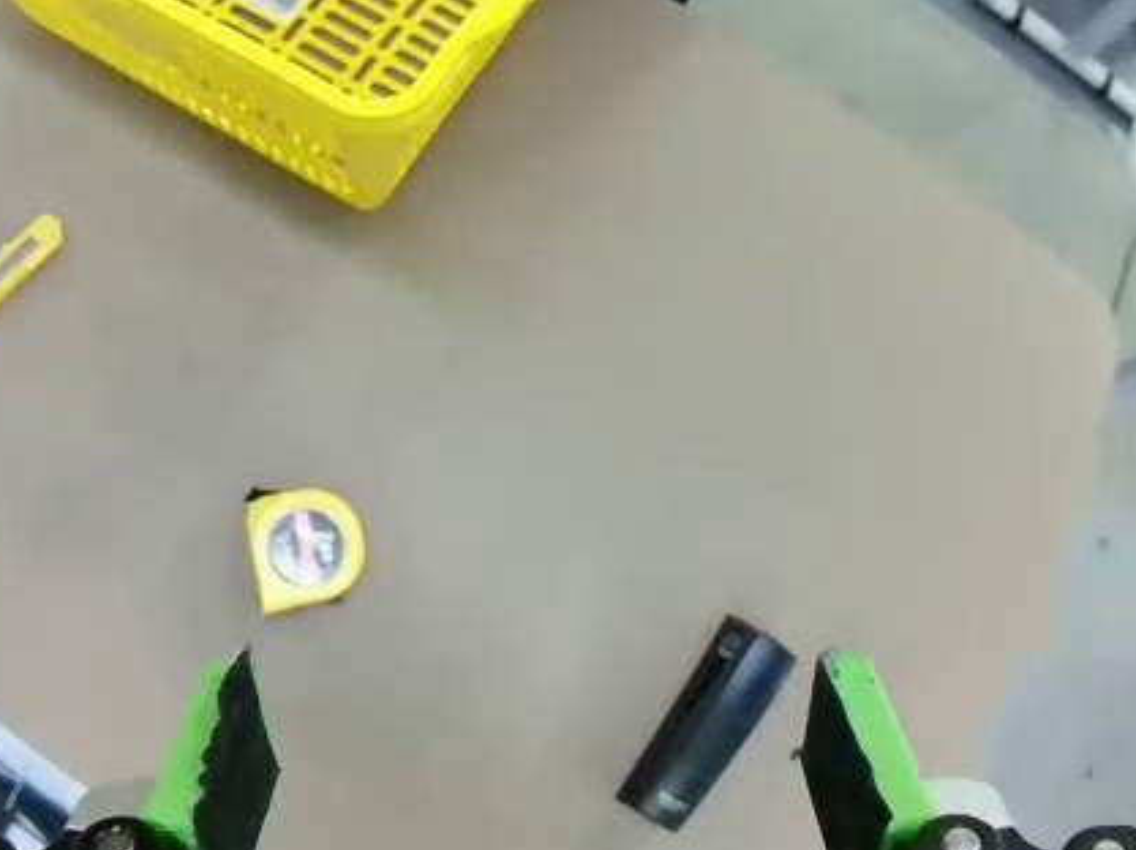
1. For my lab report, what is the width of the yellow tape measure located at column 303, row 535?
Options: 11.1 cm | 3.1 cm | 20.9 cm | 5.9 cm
5.9 cm
